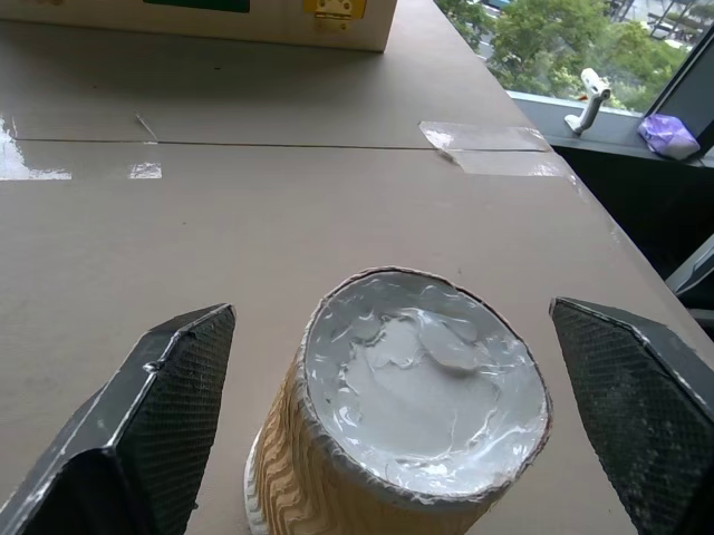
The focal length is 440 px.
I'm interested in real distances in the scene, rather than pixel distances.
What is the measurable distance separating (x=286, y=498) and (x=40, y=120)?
25.6 centimetres

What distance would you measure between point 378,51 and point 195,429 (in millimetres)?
392

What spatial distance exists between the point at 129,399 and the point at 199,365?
18mm

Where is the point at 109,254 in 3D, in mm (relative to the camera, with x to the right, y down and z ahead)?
(-105, -6, 190)

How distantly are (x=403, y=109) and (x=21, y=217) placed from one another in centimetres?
25.5

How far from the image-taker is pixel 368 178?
0.269 metres

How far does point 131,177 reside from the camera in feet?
0.747

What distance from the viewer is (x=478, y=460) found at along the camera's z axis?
85 millimetres

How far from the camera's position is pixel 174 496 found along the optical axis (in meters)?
0.069

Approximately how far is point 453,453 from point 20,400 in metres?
0.142

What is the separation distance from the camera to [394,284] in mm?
108

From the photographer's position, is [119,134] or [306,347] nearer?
[306,347]

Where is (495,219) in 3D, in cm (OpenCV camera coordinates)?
(8.9, -3.0, 26.8)

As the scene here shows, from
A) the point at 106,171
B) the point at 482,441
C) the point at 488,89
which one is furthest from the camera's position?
the point at 488,89

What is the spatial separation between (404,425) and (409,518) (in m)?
0.017

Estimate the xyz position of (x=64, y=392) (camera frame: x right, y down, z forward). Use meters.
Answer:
(-0.097, 0.042, 0.147)

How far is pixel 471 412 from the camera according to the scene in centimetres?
9.3

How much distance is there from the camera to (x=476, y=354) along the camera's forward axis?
10.1cm

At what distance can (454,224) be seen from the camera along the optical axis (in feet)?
0.840

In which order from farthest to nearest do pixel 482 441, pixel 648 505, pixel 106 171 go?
pixel 106 171 → pixel 482 441 → pixel 648 505

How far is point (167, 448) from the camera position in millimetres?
68

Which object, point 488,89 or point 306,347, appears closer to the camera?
point 306,347
